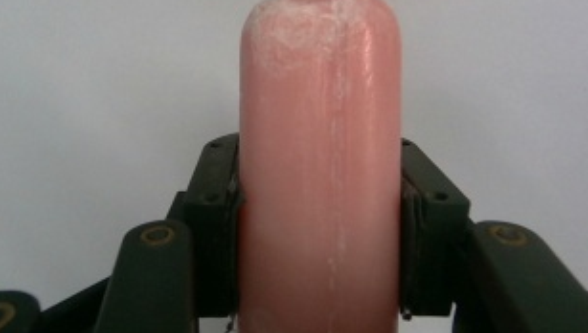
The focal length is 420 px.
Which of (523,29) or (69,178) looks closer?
(69,178)

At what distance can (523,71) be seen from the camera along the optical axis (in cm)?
19.4

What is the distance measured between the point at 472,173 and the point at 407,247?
12.3 centimetres

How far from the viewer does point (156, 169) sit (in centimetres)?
17.7

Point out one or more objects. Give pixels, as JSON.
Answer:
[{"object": "pink sausage", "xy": [320, 180]}]

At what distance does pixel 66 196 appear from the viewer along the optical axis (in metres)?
0.17

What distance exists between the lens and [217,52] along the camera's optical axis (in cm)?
18.6

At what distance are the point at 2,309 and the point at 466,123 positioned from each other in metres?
0.18

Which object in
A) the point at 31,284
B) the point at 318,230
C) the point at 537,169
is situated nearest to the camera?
the point at 318,230

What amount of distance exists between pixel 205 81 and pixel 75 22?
0.224 feet

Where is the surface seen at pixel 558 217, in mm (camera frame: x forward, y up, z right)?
(186, -21, 113)

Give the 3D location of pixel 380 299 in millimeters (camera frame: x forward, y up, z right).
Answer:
(75, -23, 15)

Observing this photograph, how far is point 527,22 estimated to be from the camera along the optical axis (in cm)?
19.7

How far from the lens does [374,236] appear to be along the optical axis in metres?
0.07

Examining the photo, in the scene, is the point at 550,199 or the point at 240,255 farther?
the point at 550,199

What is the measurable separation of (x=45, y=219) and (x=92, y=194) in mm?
22

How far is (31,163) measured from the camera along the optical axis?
174mm

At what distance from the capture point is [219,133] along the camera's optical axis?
18.1 cm
